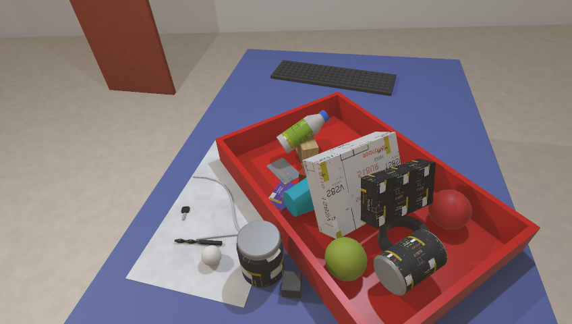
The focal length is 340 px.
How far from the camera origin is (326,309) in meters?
0.605

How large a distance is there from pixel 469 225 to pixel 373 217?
0.868ft

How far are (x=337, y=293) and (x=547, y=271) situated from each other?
4.717 ft

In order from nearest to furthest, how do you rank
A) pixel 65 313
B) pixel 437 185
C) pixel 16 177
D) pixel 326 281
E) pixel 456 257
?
pixel 326 281 < pixel 456 257 < pixel 437 185 < pixel 65 313 < pixel 16 177

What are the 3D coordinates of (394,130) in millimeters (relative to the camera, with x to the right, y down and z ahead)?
(277, -80, 858)

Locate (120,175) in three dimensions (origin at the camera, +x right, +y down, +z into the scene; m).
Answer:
(-1.007, 0.080, 2.040)

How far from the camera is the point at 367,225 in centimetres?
73.2

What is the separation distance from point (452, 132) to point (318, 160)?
541 mm

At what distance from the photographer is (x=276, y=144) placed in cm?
95.1

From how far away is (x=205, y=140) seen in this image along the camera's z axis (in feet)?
3.229

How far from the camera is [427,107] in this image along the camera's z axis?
106.1cm

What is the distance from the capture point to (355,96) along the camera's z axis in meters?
1.124

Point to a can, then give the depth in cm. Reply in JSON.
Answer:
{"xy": [410, 261], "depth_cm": 55.8}

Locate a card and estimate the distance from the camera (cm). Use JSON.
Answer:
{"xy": [283, 171], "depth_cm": 86.6}

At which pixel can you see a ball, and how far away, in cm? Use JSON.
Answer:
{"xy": [211, 255], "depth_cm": 65.4}

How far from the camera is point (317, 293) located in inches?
24.64

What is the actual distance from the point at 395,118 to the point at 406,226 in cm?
41.5

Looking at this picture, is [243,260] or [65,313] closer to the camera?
[243,260]

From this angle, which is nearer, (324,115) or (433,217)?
(433,217)

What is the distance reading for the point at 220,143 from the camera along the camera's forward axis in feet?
2.783
